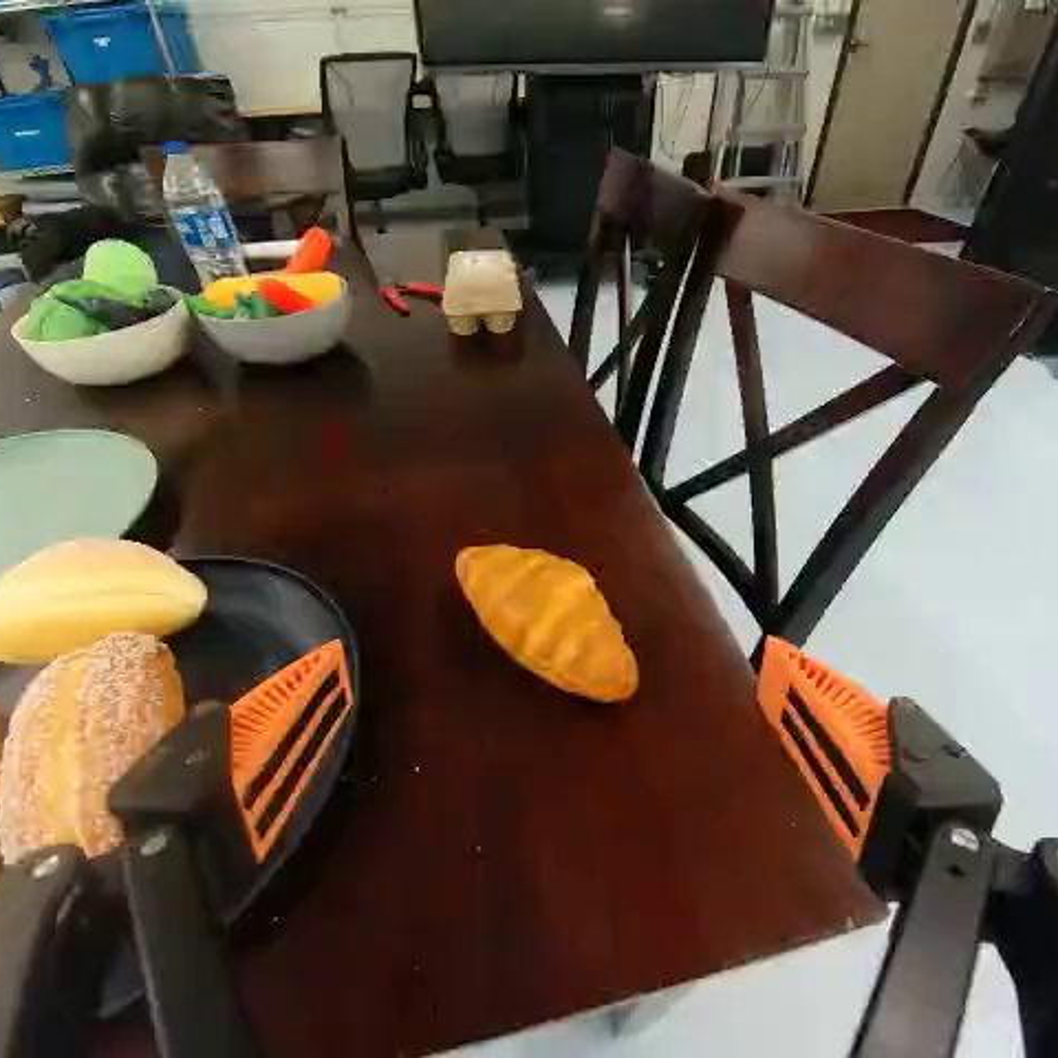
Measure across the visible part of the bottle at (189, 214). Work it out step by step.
Real span: about 6.9 cm
Opposite edges: (170, 221), (224, 202)
Span in the image = sqrt((224 - 170)^2 + (221 - 202)^2) = 57 px
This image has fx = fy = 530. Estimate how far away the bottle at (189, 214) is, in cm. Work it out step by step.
Depth = focal length * real span / span in the image = 530 * 6.9 / 57 = 64.2 cm
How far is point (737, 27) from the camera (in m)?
2.421
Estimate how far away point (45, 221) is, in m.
1.970
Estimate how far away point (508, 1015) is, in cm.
19.6
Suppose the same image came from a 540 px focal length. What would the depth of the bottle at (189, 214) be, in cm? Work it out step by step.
Depth = focal length * real span / span in the image = 540 * 6.9 / 57 = 65.4 cm
